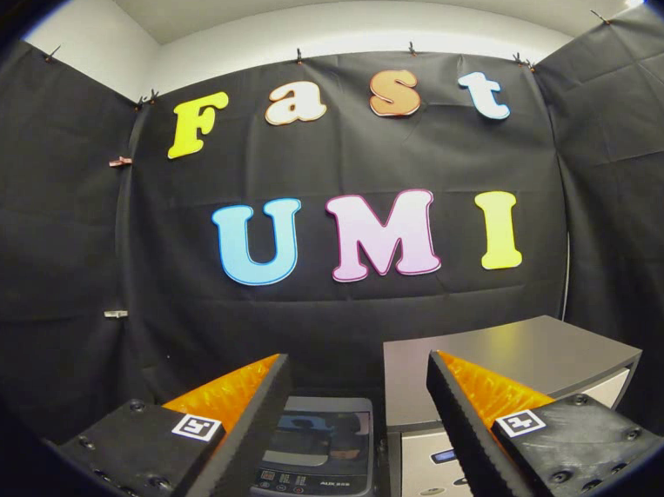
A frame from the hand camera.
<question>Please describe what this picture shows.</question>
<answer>A two-fingered gripper with orange pads and square markers faces a black fabric backdrop bearing colourful letters that spell "Fast UMI", with a grey-topped cabinet-like object and a smaller dark appliance below.</answer>
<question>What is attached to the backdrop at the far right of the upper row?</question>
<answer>A light blue letter "t".</answer>
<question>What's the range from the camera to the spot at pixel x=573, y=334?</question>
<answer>33.8 cm</answer>
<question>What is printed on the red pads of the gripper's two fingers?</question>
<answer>The pads are orange, with no visible print.</answer>
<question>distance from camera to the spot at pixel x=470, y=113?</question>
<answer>86.9 cm</answer>
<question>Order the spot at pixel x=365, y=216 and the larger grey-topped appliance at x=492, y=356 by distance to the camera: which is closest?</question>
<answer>the larger grey-topped appliance at x=492, y=356</answer>
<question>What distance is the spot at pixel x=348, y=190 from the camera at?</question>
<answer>91.4 cm</answer>
